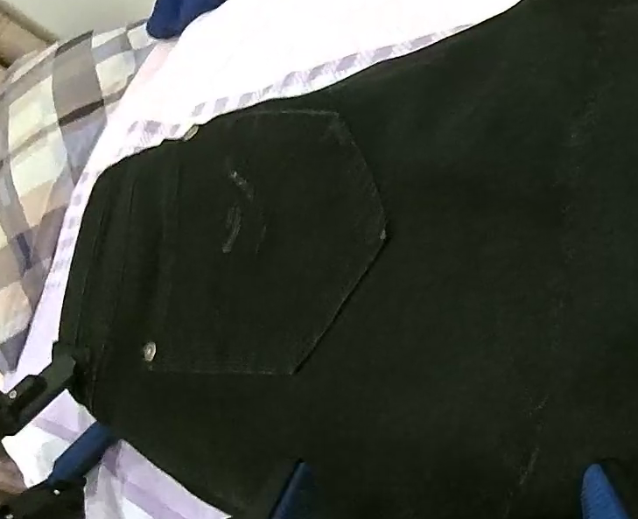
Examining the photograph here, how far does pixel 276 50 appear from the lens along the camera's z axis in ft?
1.240

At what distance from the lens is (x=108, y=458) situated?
0.942ft

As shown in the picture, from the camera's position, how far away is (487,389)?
14.5 centimetres

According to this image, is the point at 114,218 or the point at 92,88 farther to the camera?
the point at 92,88

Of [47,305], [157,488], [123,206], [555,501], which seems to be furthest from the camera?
[47,305]

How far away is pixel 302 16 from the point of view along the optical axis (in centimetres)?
38.0

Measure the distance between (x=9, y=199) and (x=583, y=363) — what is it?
2.245 ft

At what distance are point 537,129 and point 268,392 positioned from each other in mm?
138

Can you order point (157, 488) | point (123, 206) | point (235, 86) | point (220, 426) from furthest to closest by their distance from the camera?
point (235, 86) > point (123, 206) > point (157, 488) > point (220, 426)

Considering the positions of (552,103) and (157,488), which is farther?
(157,488)

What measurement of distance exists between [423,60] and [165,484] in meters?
0.227

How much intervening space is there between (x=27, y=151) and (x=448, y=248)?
64.5 centimetres

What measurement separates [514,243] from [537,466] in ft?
0.225

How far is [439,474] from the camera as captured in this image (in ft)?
0.473

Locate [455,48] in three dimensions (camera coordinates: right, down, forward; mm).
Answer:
(51, -86, 201)

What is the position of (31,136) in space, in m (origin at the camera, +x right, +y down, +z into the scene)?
(-0.395, -0.172, 0.642)

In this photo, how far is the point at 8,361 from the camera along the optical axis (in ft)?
1.767

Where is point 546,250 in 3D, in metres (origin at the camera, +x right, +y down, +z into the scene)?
(0.066, -0.003, 0.149)

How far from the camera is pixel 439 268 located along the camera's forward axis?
0.177 meters

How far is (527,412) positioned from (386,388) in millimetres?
51

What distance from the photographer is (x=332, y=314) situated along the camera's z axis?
0.201 meters

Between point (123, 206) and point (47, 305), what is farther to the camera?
point (47, 305)

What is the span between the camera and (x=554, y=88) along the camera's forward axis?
0.524 ft
